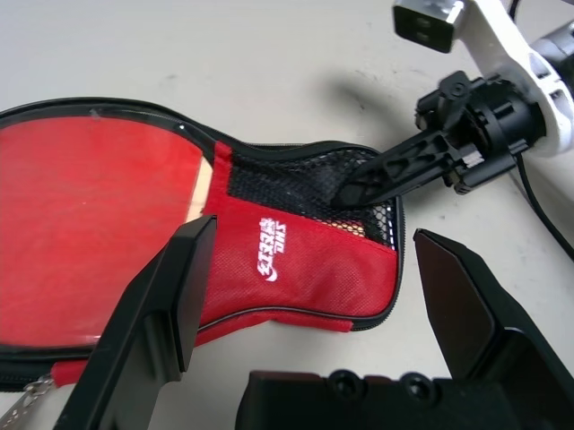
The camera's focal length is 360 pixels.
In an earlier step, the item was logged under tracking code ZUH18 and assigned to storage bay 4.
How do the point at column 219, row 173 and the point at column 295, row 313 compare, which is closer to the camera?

Checking the point at column 219, row 173 against the point at column 295, row 313, the one with less depth is the point at column 295, row 313.

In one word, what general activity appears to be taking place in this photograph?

Handling

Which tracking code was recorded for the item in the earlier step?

Tracking code ZUH18

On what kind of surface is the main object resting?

A plain, off-white flat surface

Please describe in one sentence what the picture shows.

A red and black zippered case with a mesh section and a white logo lies on a pale surface, while a black robotic gripper touches the mesh and the dark jaws of another gripper frame the lower edge of the view.

